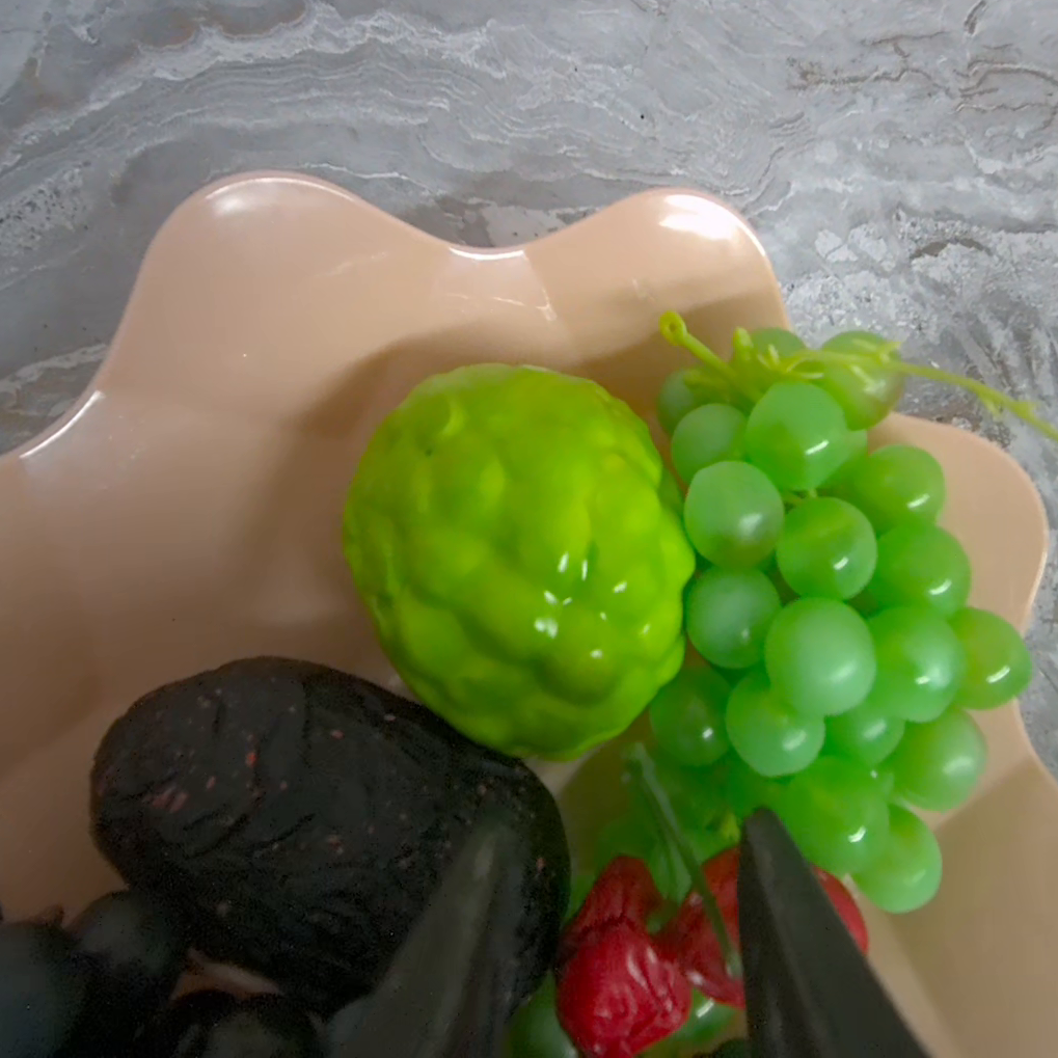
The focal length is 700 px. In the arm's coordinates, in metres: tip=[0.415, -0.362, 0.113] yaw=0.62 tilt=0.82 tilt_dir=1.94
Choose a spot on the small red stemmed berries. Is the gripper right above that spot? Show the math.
Small red stemmed berries: pixel (624, 983)
Spot straight below the gripper: (553, 809)
Gap right in the image ≈ 0.010 m
Gap up in the image ≈ -0.023 m
Image right, in the arm's axes = (cos(yaw), sin(yaw)) = (cos(0.62), sin(0.62)) = (0.814, 0.581)
Image up, in the arm's axes = (-sin(yaw), cos(yaw)) = (-0.581, 0.814)
Move = gap right · image right + gap up · image up = 0.010 · (0.814, 0.581) + (-0.023) · (-0.581, 0.814) = (0.022, -0.013) m
New position = tip + move = (0.415, -0.362) + (0.022, -0.013) = (0.437, -0.375) m
Distance to move = √(0.022² + (-0.013)²) = 0.026 m
Lined up (within 0.02 m)? 0.026 ≥ 0.02, so no
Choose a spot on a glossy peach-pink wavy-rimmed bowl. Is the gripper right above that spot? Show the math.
Glossy peach-pink wavy-rimmed bowl: pixel (250, 244)
Spot straight below the gripper: (553, 809)
Gap right in the image ≈ -0.065 m
Gap up in the image ≈ 0.098 m
Image right, in the arm's axes = (cos(yaw), sin(yaw)) = (cos(0.62), sin(0.62)) = (0.814, 0.581)
Image up, in the arm's axes = (-sin(yaw), cos(yaw)) = (-0.581, 0.814)
Move = gap right · image right + gap up · image up = -0.065 · (0.814, 0.581) + 0.098 · (-0.581, 0.814) = (-0.110, 0.042) m
New position = tip + move = (0.415, -0.362) + (-0.110, 0.042) = (0.305, -0.320) m
Distance to move = √((-0.110)² + 0.042²) = 0.118 m
Lined up (within 0.02 m)? 0.118 ≥ 0.02, so no
